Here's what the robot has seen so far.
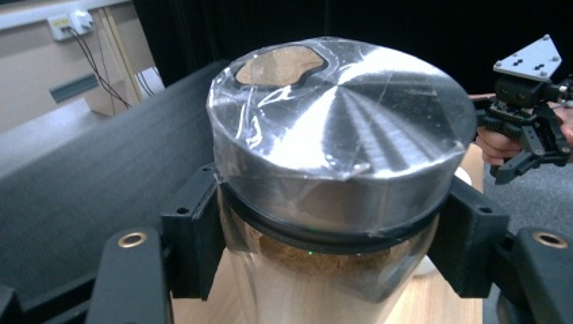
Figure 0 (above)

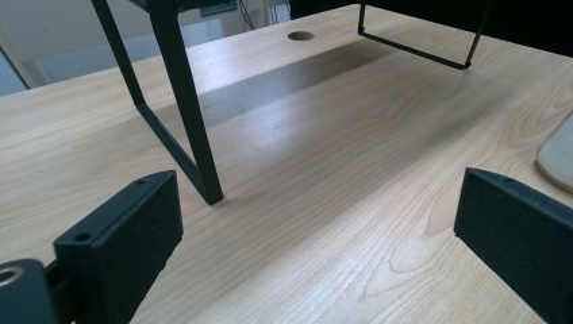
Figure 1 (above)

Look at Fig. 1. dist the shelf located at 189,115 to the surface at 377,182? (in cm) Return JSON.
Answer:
{"result_cm": 14.8}
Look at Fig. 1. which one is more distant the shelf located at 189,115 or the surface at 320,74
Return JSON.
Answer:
{"result": "surface at 320,74"}
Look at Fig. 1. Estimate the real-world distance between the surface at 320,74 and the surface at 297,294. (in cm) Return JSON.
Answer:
{"result_cm": 28.6}
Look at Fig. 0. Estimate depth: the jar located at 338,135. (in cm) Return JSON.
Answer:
{"result_cm": 5.8}
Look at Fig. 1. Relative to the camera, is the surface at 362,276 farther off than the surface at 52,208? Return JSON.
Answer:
{"result": false}
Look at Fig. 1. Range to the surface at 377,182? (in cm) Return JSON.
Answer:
{"result_cm": 23.1}
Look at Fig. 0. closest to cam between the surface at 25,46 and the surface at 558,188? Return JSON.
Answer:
{"result": "surface at 25,46"}
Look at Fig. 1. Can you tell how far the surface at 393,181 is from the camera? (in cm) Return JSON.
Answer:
{"result_cm": 23.2}
